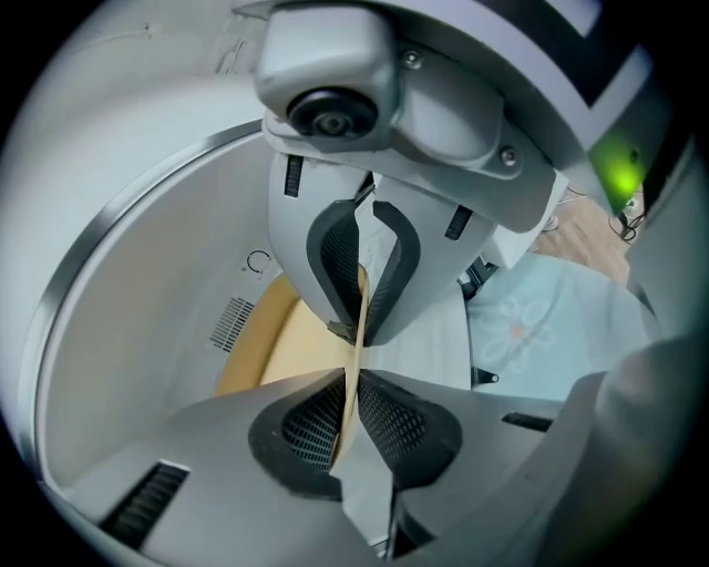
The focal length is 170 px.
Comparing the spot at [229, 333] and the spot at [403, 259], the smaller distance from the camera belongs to the spot at [403, 259].
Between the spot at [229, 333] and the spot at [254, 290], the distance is 83 millimeters.
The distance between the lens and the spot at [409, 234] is 77 millimeters.
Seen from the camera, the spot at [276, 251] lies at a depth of 97 millimeters.
